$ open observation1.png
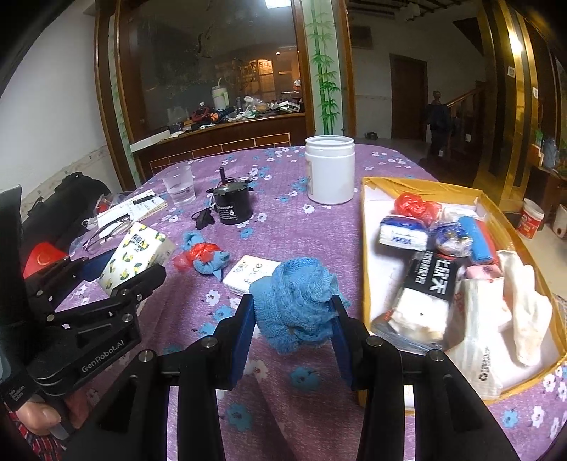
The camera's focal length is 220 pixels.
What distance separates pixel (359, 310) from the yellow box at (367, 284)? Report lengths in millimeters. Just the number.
42
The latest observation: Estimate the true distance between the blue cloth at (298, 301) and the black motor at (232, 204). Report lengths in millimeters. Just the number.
252
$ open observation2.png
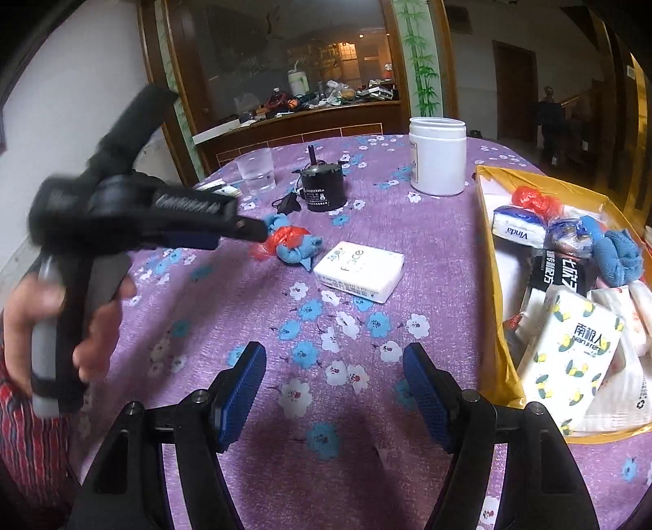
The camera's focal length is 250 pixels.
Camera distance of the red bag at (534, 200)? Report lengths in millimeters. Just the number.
204
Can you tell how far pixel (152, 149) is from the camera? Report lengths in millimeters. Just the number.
1268
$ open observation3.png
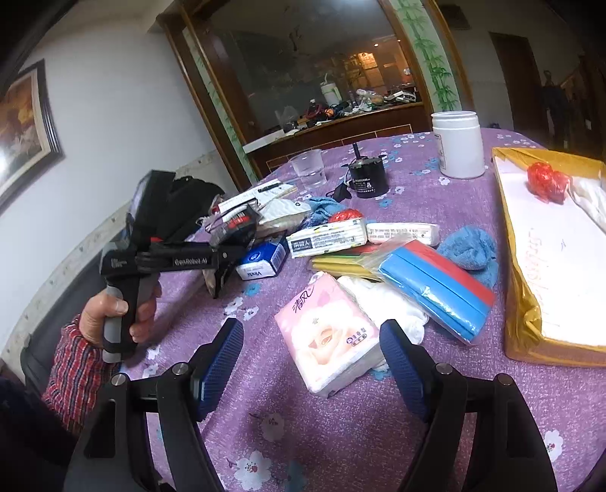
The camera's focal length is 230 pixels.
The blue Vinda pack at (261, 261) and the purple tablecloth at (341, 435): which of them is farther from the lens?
blue Vinda pack
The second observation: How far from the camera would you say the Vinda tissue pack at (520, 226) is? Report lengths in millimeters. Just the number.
168
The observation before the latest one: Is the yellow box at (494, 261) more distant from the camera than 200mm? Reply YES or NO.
NO
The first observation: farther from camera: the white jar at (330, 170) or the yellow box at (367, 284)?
white jar
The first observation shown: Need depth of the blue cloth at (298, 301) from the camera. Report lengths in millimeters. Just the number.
105
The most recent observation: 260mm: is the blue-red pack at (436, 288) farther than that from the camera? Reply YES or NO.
NO
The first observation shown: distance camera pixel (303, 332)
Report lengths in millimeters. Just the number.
105
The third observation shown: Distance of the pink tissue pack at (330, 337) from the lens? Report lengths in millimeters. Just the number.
136
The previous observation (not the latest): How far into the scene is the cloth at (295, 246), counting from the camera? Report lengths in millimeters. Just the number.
231
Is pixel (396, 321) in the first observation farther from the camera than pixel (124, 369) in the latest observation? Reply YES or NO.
NO
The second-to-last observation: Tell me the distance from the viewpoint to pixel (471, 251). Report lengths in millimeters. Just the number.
216
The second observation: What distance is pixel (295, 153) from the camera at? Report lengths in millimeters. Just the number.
611
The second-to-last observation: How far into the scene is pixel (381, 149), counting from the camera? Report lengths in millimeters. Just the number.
524
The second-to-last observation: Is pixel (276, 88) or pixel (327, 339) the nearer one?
pixel (327, 339)
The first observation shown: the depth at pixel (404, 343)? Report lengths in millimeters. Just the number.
147
